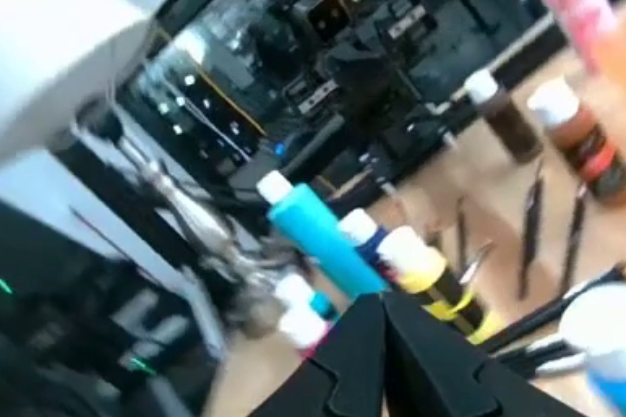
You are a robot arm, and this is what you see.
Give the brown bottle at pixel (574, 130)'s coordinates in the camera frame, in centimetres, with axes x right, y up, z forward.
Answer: (16.1, 6.2, 35.8)
